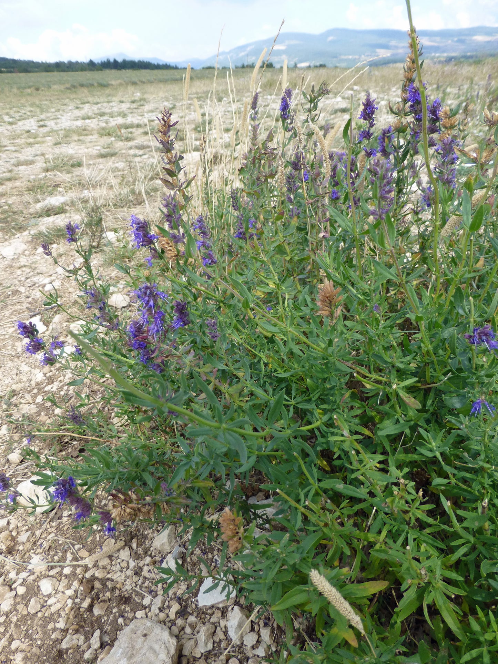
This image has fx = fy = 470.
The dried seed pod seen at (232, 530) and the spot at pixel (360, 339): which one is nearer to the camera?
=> the dried seed pod seen at (232, 530)
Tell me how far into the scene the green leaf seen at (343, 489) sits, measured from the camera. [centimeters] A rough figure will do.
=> approx. 33 centimeters
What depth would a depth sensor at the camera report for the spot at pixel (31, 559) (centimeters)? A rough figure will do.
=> approx. 50 centimeters
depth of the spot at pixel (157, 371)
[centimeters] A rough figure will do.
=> approx. 39 centimeters
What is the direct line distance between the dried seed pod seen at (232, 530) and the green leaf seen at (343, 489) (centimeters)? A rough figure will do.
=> approx. 9 centimeters
